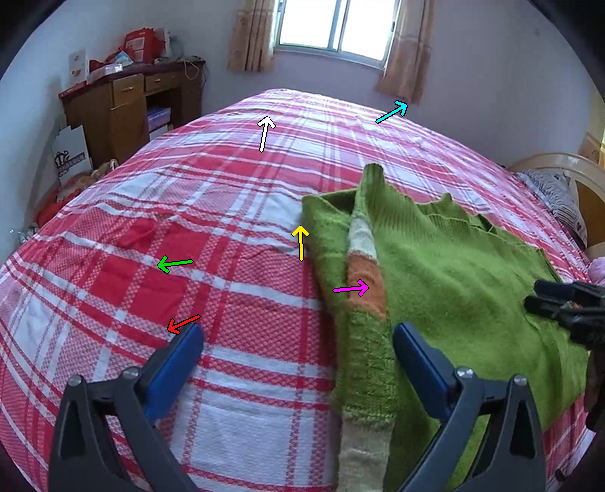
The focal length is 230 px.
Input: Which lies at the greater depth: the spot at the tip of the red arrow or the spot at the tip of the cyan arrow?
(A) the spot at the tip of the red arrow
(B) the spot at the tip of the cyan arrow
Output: B
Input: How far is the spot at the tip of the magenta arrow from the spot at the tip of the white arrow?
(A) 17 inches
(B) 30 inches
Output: A
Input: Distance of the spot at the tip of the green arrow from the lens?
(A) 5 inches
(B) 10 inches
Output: A
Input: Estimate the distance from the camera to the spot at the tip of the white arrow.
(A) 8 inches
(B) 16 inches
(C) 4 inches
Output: B
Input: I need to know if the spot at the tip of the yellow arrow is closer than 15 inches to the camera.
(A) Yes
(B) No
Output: A
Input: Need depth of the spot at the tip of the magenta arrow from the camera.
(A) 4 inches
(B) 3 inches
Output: A
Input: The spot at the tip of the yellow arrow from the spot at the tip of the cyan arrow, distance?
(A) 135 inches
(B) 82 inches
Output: B
